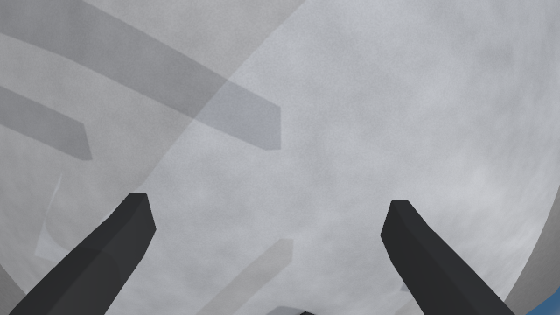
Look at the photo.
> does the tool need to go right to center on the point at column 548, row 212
yes
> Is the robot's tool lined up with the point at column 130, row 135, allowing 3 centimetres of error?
no
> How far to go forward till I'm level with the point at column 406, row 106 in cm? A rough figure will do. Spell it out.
four centimetres
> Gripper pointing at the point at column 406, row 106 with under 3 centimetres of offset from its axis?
no
